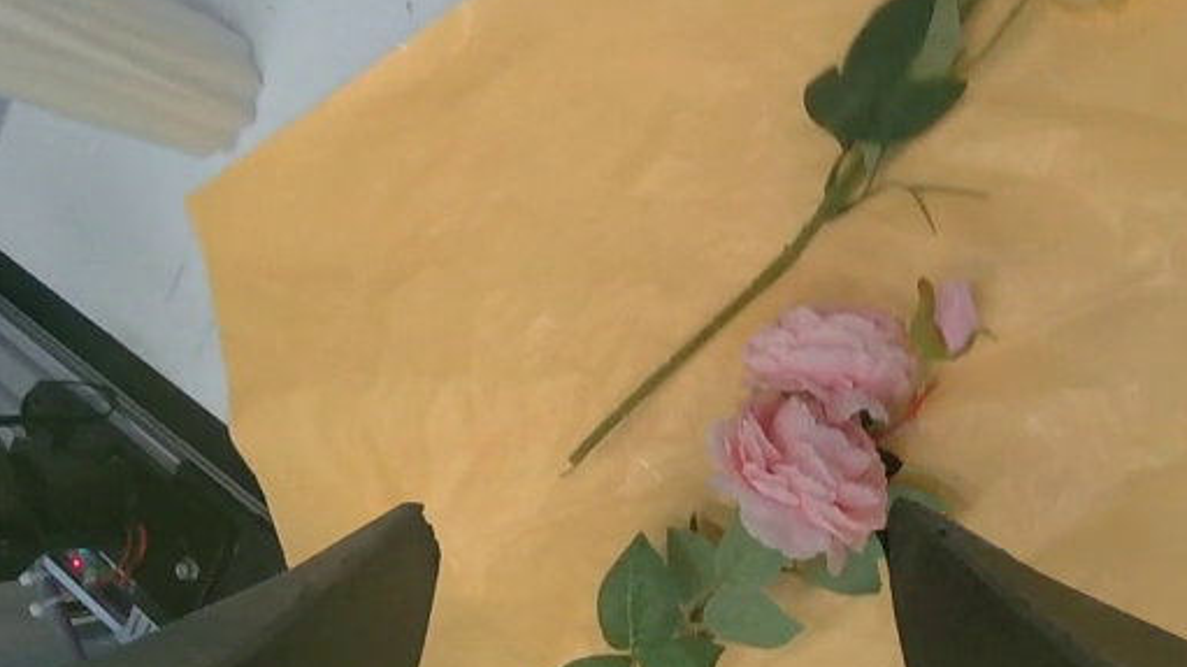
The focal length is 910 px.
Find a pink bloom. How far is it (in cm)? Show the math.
Pixel: (958, 324)
Endpoints: (949, 281), (963, 352)
Apparent span = √((963 − 949)² + (352 − 281)²) = 72 px
Actual span ≈ 2.8 cm
Distance = focal length × actual span / apparent span = 910 × 2.8 / 72 = 35.4 cm
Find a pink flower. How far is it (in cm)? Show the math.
Pixel: (802, 479)
Endpoints: (740, 415), (864, 540)
Apparent span = √((864 − 740)² + (540 − 415)²) = 176 px
Actual span ≈ 6.9 cm
Distance = focal length × actual span / apparent span = 910 × 6.9 / 176 = 35.7 cm
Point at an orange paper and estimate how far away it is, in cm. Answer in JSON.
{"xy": [458, 261], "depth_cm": 48.5}
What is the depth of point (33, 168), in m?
0.62
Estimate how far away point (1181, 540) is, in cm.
36.0
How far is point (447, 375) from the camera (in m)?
0.49
